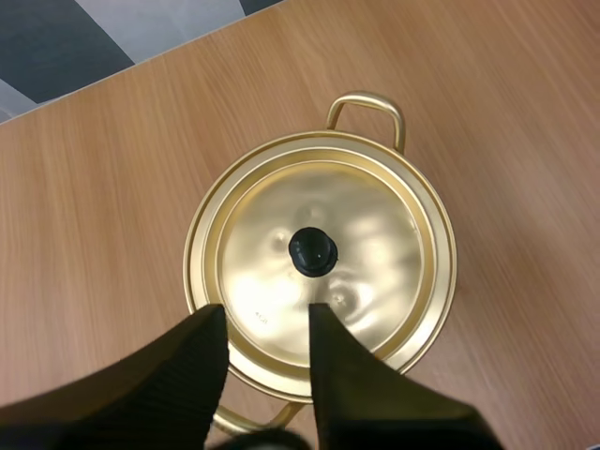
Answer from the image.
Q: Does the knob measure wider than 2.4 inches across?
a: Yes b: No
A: b
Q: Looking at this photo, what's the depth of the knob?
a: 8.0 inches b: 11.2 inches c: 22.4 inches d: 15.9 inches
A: a
